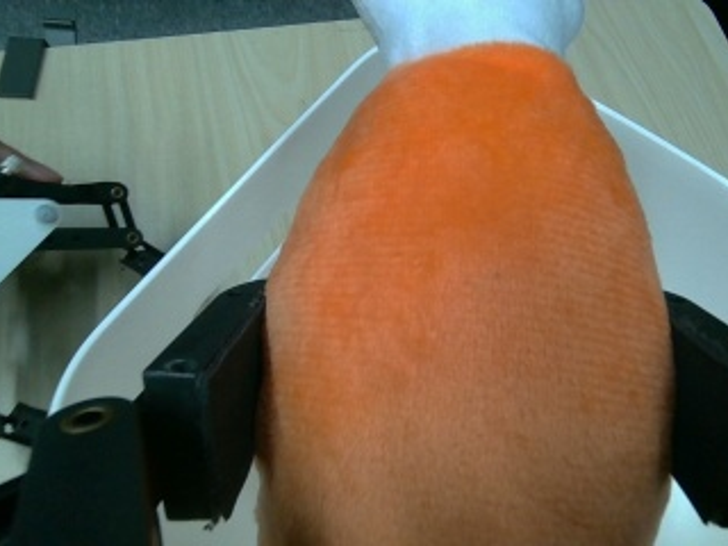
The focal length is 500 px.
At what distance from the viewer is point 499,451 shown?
6.4 cm

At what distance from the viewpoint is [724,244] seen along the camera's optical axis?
0.184 m

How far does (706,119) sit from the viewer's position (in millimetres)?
347

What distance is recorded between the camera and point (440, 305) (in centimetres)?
6.7

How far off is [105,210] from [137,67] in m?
0.136

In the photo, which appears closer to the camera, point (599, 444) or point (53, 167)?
point (599, 444)

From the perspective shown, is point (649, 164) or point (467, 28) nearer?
point (467, 28)

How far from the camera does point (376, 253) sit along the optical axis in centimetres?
7.1

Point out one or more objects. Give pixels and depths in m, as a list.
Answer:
- toy (467, 308): 0.066 m

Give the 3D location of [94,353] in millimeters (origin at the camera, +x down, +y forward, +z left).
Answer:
(21, 133, 70)

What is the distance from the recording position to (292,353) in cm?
7.6

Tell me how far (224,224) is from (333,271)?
3.46 inches

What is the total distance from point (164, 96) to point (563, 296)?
0.324 m

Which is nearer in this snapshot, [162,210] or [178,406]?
[178,406]

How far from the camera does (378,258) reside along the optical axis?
2.78 inches

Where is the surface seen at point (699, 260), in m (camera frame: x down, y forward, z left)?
(-0.005, 0.200, -0.143)

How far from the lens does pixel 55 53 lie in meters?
0.331

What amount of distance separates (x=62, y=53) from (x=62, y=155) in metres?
0.076
